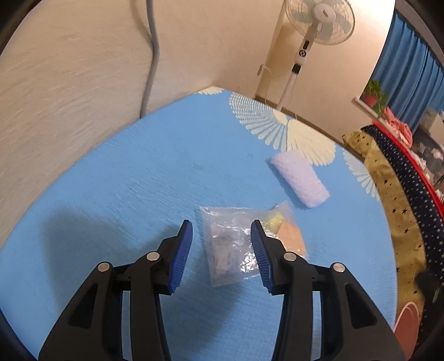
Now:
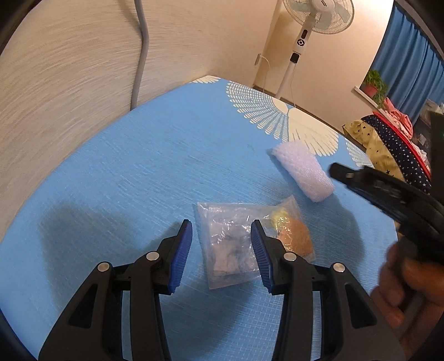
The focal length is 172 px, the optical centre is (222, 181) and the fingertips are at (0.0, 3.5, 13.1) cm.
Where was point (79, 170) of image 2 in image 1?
[91, 172]
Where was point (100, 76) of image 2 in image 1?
[112, 85]
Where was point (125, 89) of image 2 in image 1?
[135, 98]
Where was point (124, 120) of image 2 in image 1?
[133, 127]
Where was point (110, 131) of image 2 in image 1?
[120, 137]
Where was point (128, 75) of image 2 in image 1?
[138, 85]
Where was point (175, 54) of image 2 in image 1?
[182, 65]
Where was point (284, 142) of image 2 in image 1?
[282, 152]
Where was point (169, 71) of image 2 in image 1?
[176, 82]
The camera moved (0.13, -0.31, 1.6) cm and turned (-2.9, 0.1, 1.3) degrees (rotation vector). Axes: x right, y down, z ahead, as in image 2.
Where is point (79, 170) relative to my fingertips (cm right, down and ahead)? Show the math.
In image 1: (91, 172)
Lens distortion: too large to triangulate
Depth ≈ 11.7 cm
Right of the camera ≈ -13.2 cm
Down from the camera ≈ -1.0 cm
Offset = (right, down, depth) - fingertips = (-13.2, -1.0, 11.7) - (0.0, 3.5, 13.1) = (-13.2, -4.5, -1.4) cm
Would closing now pinch that exact spot? no
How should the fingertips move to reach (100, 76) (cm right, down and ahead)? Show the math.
In image 1: (112, 85)
Lens distortion: too large to triangulate
Depth ≈ 11.2 cm
Right of the camera ≈ -12.0 cm
Down from the camera ≈ -10.3 cm
Offset = (right, down, depth) - fingertips = (-12.0, -10.3, 11.2) - (0.0, 3.5, 13.1) = (-12.0, -13.8, -1.9) cm
Would closing now pinch that exact spot? no
